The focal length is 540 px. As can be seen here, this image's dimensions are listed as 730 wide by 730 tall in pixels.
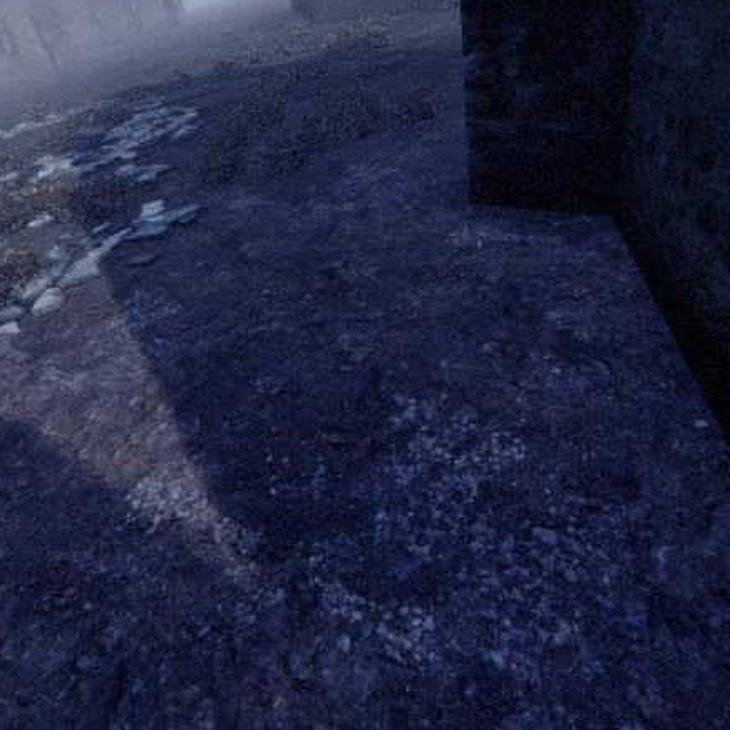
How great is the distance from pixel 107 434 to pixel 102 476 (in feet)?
1.32

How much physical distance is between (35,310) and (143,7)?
78.1m

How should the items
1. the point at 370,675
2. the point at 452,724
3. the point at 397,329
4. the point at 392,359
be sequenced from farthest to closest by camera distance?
the point at 397,329, the point at 392,359, the point at 370,675, the point at 452,724

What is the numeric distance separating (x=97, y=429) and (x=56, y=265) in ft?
11.6

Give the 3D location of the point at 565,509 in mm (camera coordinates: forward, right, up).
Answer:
(2491, 889, -650)

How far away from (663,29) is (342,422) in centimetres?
283

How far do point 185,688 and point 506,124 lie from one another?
4.60 metres

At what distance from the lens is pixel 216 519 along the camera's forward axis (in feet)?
9.14

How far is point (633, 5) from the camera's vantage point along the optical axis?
355 centimetres

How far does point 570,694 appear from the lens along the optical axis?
193cm

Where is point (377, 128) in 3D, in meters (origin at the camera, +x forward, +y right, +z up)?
(8.08, 0.16, 3.58)

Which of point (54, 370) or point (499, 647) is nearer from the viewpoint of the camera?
point (499, 647)

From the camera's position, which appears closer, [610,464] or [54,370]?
[610,464]

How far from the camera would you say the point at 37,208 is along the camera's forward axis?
25.5 ft

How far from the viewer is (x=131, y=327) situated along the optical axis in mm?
4668

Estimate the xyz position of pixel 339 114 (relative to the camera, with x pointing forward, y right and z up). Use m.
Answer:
(8.55, -0.44, 4.03)

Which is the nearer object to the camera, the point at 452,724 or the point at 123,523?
the point at 452,724

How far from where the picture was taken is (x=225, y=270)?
5.23m

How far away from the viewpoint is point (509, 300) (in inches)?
153

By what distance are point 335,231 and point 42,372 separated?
9.86ft

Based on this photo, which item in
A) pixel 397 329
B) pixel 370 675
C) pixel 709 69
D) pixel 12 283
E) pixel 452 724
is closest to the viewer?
pixel 452 724

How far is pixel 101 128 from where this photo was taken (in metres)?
13.7

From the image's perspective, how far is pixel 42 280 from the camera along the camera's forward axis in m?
5.77
